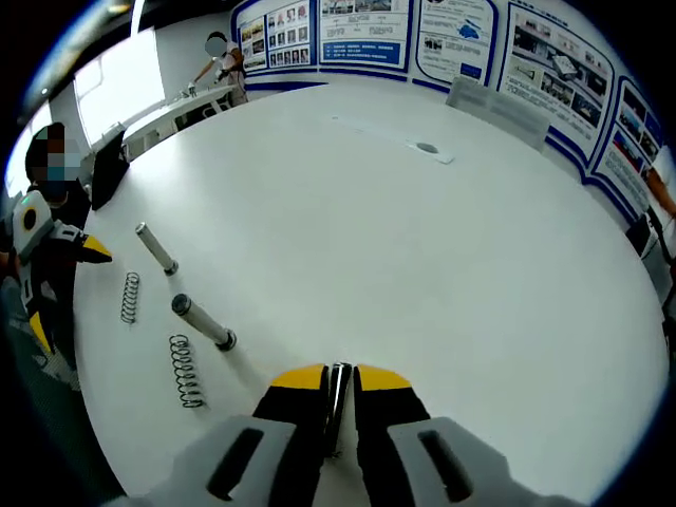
Query: What distance separates the spot at (345, 357) from the camera (cm)?
Result: That's 13.2 centimetres.
Query: Is the separation between the white power strip at pixel (423, 151) and the camera under 20 centimetres? (Y/N)
Result: N
Query: Okay, the spot at (169, 377) versus the spot at (356, 209): which one's closer to the camera?
Result: That would be the spot at (169, 377).
Query: How far does the spot at (362, 351) lie from the point of view of this shot (cm)?
Result: Around 13.5 centimetres.
Query: camera to the spot at (458, 211) distance pls
Use cm.
Result: It's roughly 22.4 centimetres from the lens.
Query: Of the spot at (165, 241) and the spot at (276, 145), which has the smaller depth?
Result: Should be the spot at (165, 241).
Query: What's the spatial distance between the white power strip at pixel (423, 151) and the spot at (458, 211) (cm)?
Result: Close to 15.5 centimetres.
